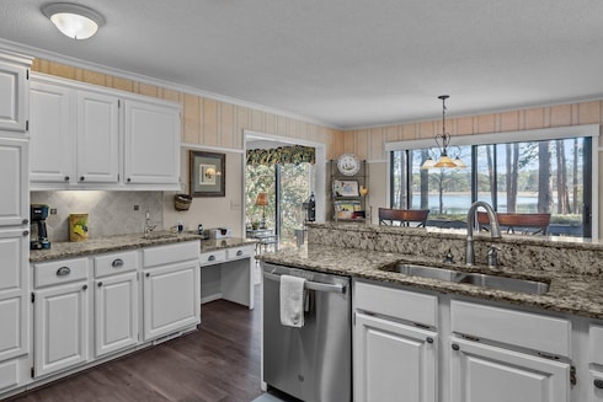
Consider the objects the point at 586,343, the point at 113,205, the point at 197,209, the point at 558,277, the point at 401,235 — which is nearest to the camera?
the point at 586,343

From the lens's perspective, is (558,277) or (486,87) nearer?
(558,277)

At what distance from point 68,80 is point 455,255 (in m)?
3.01

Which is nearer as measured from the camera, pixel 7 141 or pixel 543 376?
pixel 543 376

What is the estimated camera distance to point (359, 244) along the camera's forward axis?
8.98 ft

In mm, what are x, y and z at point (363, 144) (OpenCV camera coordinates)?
(1075, -1012, 6673)

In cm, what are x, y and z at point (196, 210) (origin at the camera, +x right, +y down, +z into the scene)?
(-120, 11, 409)

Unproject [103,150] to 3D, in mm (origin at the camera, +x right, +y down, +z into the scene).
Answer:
(-1648, -420, 2910)

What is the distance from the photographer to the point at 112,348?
8.90 feet

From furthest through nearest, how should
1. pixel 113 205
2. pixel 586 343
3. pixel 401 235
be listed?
1. pixel 113 205
2. pixel 401 235
3. pixel 586 343

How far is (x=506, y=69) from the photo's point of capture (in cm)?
366

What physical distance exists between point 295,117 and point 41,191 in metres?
3.68

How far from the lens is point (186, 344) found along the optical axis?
314 centimetres

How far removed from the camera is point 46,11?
2098 mm

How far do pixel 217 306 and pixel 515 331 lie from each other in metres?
3.19

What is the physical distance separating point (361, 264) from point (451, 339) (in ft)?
1.95

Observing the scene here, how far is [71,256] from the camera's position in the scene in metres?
2.46

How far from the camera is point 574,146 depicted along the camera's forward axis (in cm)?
526

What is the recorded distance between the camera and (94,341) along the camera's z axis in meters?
2.61

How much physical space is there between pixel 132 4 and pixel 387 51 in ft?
6.50

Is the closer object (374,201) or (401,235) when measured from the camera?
(401,235)

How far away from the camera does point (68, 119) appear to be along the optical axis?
2.68 metres

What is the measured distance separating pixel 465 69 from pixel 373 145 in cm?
299
